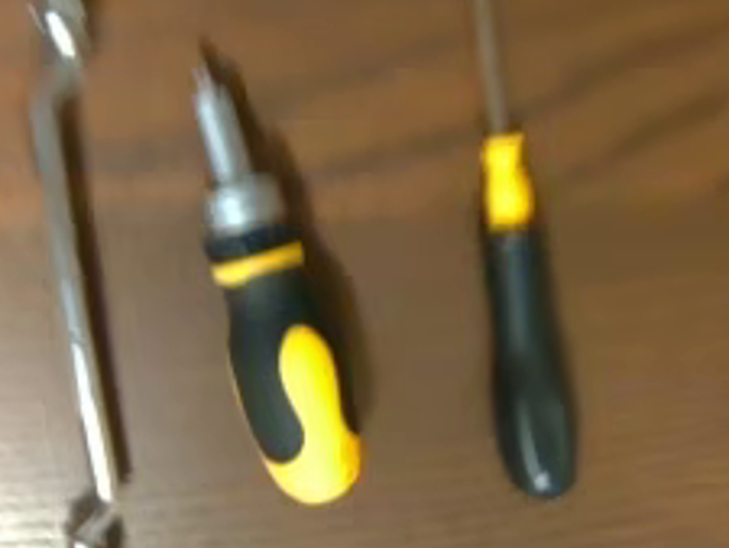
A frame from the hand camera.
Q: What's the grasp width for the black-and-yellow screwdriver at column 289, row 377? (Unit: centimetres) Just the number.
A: 2.2
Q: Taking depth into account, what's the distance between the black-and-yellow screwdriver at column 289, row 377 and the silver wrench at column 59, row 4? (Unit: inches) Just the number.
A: 4.5
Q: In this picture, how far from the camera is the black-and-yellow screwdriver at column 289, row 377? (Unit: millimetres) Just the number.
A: 266
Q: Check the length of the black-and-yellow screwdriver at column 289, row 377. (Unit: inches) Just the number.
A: 4.4
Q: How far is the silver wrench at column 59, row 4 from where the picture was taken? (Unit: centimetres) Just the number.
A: 28.0
